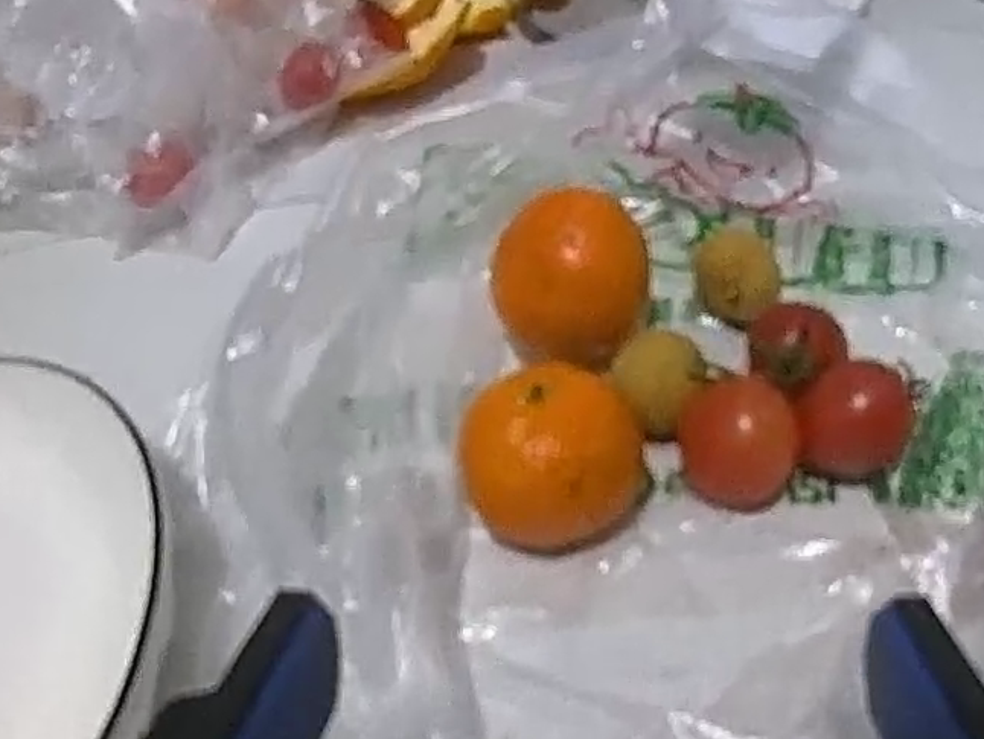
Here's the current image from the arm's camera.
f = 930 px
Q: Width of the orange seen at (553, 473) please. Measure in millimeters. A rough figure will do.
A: 39
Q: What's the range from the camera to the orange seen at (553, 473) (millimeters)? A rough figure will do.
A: 190
